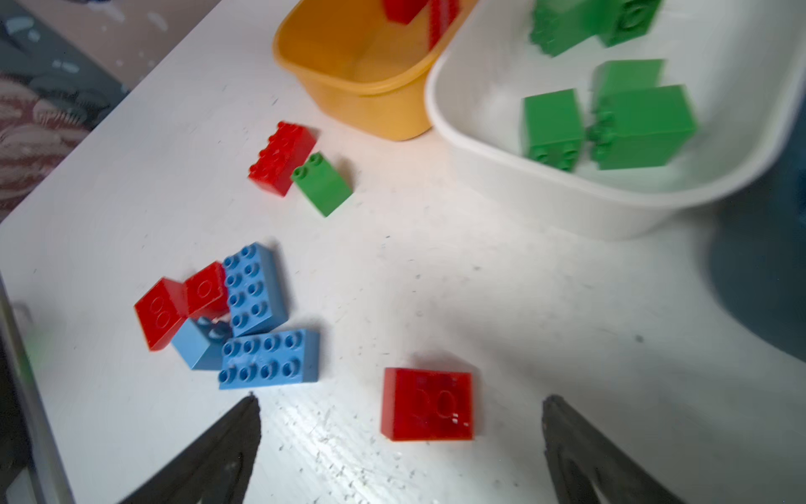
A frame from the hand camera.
> A person stands across from the camera looking straight at it. To that person, is the small blue brick seen at (275, 358) on the right or left side of the green brick seen at (645, 124)?
A) right
B) left
A
> Which one, the small blue brick seen at (275, 358) or the green brick seen at (645, 124), is not the rightmost of the two?
A) the small blue brick
B) the green brick
A
